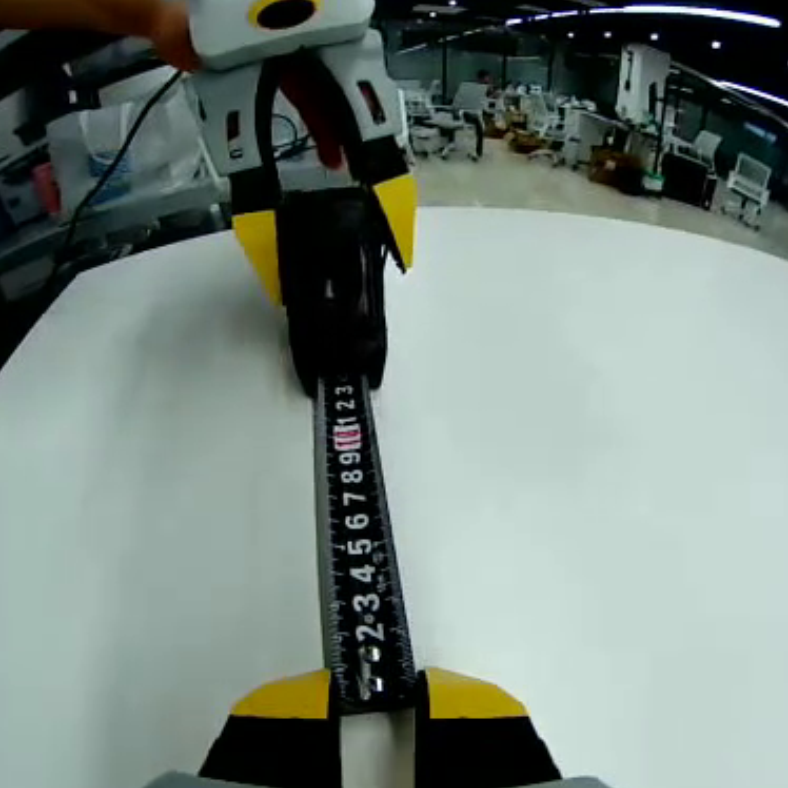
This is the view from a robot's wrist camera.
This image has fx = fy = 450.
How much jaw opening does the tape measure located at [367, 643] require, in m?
0.023 m.
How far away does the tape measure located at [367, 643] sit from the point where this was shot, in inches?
4.8 in.
